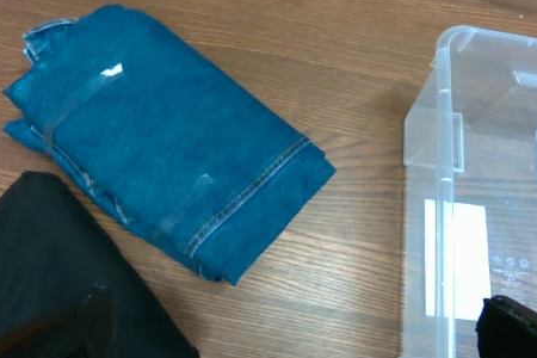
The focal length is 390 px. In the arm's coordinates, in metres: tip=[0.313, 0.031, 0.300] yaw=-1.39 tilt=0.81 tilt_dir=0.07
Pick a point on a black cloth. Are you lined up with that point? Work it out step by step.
Black cloth: pixel (34, 254)
Spot straight below the gripper: (260, 309)
Offset right in the picture ≈ -0.200 m
Offset up in the picture ≈ 0.041 m
Picture right, in the arm's axes = (cos(yaw), sin(yaw)) = (cos(-1.39), sin(-1.39)) = (0.180, -0.984)
Picture up, in the arm's axes = (-sin(yaw), cos(yaw)) = (0.984, 0.180)
Move = offset right * picture right + offset up * picture up = -0.200 * (0.180, -0.984) + 0.041 * (0.984, 0.180) = (0.004, 0.204) m
New position = tip + move = (0.313, 0.031) + (0.004, 0.204) = (0.317, 0.235) m
Length of the move = sqrt(0.004^2 + 0.204^2) = 0.204 m
Lined up (within 0.02 m)? 0.204 >= 0.02, so no
